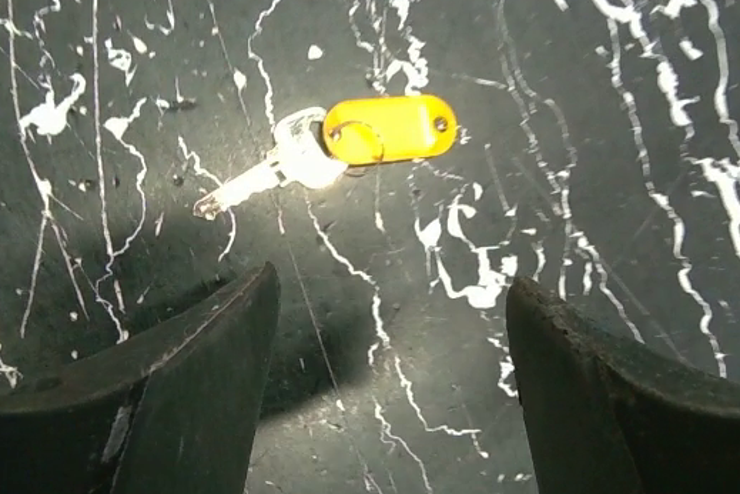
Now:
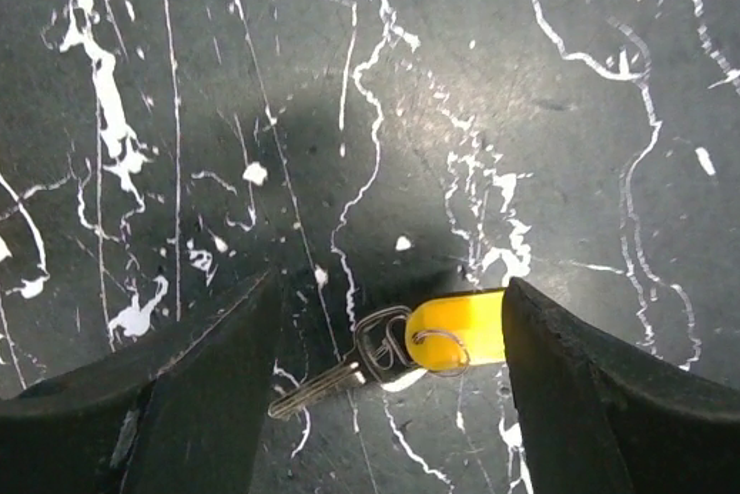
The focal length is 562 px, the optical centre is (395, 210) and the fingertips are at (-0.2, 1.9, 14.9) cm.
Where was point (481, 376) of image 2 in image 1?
[395, 177]
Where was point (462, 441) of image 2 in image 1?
[383, 242]
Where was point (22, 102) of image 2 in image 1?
out of view
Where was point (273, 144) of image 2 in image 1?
out of view
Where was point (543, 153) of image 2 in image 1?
out of view
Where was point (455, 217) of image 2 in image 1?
[359, 31]
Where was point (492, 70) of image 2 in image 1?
out of view
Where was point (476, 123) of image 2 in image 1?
out of view
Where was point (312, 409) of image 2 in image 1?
[238, 210]
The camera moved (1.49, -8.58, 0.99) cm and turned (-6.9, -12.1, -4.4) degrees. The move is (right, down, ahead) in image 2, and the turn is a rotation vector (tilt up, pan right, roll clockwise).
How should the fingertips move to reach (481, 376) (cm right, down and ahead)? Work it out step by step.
In image 1: (395, 177)
Lens distortion: small
Without the rotation = (395, 177) rotated by (6.9, 12.1, 4.4) degrees = (522, 111)
Shift in y = 111 - 376 = -265 px
Pixels from centre = 111 - 210 = -99 px
Depth = (focal length · move down - pixels from centre · move ahead) / shift = (562 · (-8.58) - (-99) · 0.99) / (-265) = (-4821.96 - (-98.01)) / (-265) = -4723.95 / (-265) = 17.8 cm
Right of the camera = (x - centre x) · depth / focal length = (481 - 395) · 17.8 / 562 = 2.7 cm
Down from the camera = (y - centre y) · depth / focal length = (376 - 210) · 17.8 / 562 = 5.3 cm
From the fingertips = (right, down, depth) - fingertips = (2.7, 5.3, 17.8) - (-0.2, 1.9, 14.9) = (2.9, 3.4, 2.9) cm
If I closed now, would that point be between the fingertips? no
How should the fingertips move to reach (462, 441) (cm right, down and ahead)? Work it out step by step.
In image 1: (383, 242)
Lens distortion: small
Without the rotation = (383, 242) rotated by (6.9, 12.1, 4.4) degrees = (503, 178)
Shift in y = 178 - 441 = -263 px
Pixels from centre = 178 - 210 = -32 px
Depth = (focal length · move down - pixels from centre · move ahead) / shift = (562 · (-8.58) - (-32) · 0.99) / (-263) = (-4821.96 - (-31.68)) / (-263) = -4790.28 / (-263) = 18.2 cm
Right of the camera = (x - centre x) · depth / focal length = (462 - 395) · 18.2 / 562 = 2.2 cm
Down from the camera = (y - centre y) · depth / focal length = (441 - 210) · 18.2 / 562 = 7.5 cm
From the fingertips = (right, down, depth) - fingertips = (2.2, 7.5, 18.2) - (-0.2, 1.9, 14.9) = (2.4, 5.6, 3.3) cm
If I closed now, would that point be between the fingertips? no
